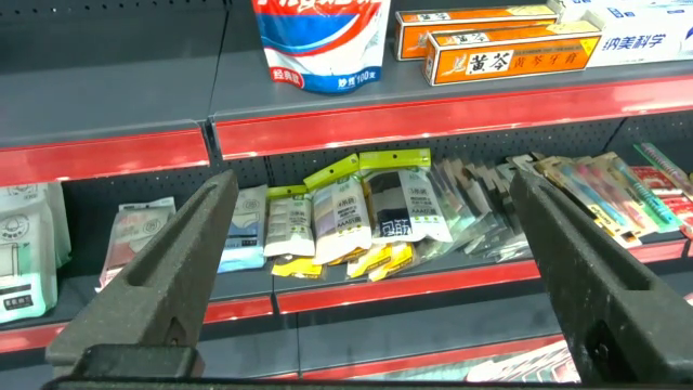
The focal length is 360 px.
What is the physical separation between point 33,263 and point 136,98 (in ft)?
1.675

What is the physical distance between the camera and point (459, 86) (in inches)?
14.62

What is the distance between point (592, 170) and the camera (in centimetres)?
82.2

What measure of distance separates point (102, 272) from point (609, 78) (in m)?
0.829

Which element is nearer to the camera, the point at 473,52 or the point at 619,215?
the point at 473,52

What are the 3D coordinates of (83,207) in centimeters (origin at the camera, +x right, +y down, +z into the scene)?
(-58.2, 2.9, 79.2)

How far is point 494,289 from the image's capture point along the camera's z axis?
103.6cm

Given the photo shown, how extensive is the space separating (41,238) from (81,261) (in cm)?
8.5

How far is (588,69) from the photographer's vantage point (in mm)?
396

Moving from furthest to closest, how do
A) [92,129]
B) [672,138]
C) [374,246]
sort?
[672,138] → [374,246] → [92,129]

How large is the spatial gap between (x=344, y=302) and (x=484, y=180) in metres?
0.389

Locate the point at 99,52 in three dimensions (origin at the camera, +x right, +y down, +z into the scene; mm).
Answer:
(-319, -185, 461)

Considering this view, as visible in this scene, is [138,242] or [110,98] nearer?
[110,98]

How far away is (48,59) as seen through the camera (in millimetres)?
454

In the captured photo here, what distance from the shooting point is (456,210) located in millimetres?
694

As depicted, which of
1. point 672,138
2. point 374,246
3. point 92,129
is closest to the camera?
point 92,129

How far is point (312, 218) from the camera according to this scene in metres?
0.738

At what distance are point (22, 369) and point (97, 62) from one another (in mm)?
931

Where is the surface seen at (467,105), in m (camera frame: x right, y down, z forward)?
(0.128, -0.092, 0.368)

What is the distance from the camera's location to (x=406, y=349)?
0.948 meters

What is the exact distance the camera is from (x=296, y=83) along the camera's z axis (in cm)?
38.2

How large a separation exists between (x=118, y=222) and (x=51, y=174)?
1.361 ft

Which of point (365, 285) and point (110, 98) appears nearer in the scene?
point (110, 98)
